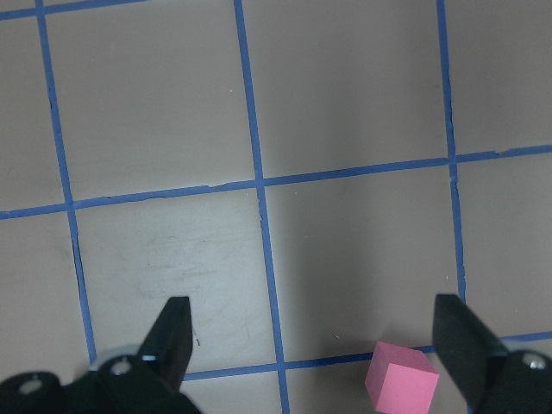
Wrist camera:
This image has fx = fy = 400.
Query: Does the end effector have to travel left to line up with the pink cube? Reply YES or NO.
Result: NO
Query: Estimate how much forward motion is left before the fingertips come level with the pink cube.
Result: 258 millimetres
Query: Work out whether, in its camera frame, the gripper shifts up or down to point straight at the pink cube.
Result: down
